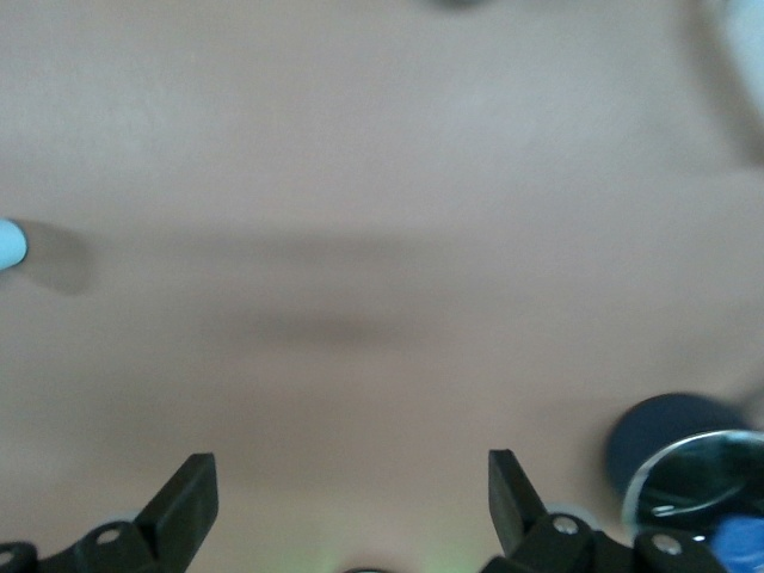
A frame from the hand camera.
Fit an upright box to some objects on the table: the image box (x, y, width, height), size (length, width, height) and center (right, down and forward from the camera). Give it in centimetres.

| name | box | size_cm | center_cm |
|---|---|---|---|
| dark blue round object | [605, 393, 145, 105] | [14.0, 5.1, 7.1] | [28.9, 15.4, 47.8] |

